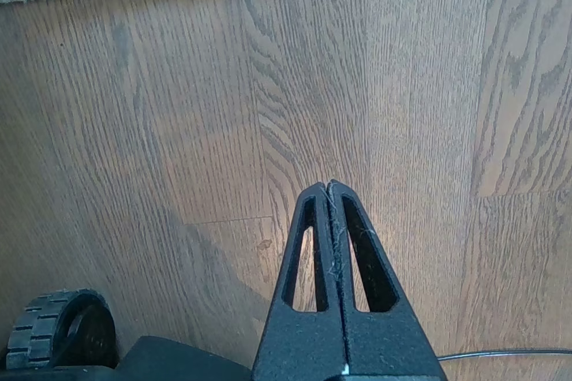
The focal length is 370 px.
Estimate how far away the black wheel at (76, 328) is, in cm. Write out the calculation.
True size ≈ 12.4 cm
Edge pixels: (12, 330), (114, 328)
Size in the image = √((114 − 12)² + (330 − 328)²) = 102 px
Distance = focal length × true size ÷ size in the image = 370 × 12.4 ÷ 102 = 45.0 cm
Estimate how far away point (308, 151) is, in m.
0.441
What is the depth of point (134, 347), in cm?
49.4
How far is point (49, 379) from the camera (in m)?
0.356
